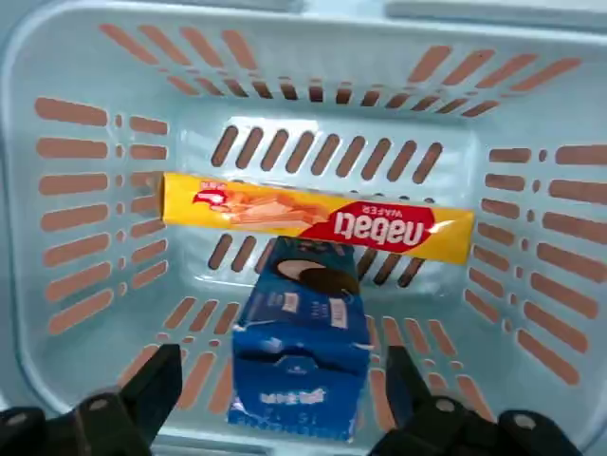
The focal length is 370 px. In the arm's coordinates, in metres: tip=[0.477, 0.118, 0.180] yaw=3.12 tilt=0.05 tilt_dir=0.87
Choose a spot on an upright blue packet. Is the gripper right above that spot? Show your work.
Upright blue packet: at (299, 356)
Where the gripper would land: (286, 347)
Gap right in the picture: about 0.006 m
Gap up in the picture: about -0.004 m
Picture right, in the arm's axes = (cos(yaw), sin(yaw)) = (cos(3.12), sin(3.12)) = (-1.000, 0.022)
Picture up, in the arm's axes = (-sin(yaw), cos(yaw)) = (-0.022, -1.000)
Move = gap right * picture right + gap up * picture up = 0.006 * (-1.000, 0.022) + (-0.004) * (-0.022, -1.000) = (-0.006, 0.004) m
Target = tip + move = (0.477, 0.118) + (-0.006, 0.004) = (0.471, 0.122) m
Length of the move = sqrt((-0.006)^2 + 0.004^2) = 0.007 m
Lined up (within 0.02 m)? 0.007 < 0.02, so yes
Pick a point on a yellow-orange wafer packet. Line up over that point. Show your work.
Yellow-orange wafer packet: at (313, 214)
Where the gripper would land: (286, 347)
Gap right in the picture: about 0.010 m
Gap up in the picture: about 0.050 m
Picture right, in the arm's axes = (cos(yaw), sin(yaw)) = (cos(3.12), sin(3.12)) = (-1.000, 0.022)
Picture up, in the arm's axes = (-sin(yaw), cos(yaw)) = (-0.022, -1.000)
Move = gap right * picture right + gap up * picture up = 0.010 * (-1.000, 0.022) + 0.050 * (-0.022, -1.000) = (-0.011, -0.050) m
Target = tip + move = (0.477, 0.118) + (-0.011, -0.050) = (0.466, 0.068) m
Length of the move = sqrt((-0.011)^2 + (-0.050)^2) = 0.051 m
Lined up already (within 0.02 m)? 0.051 >= 0.02, so no
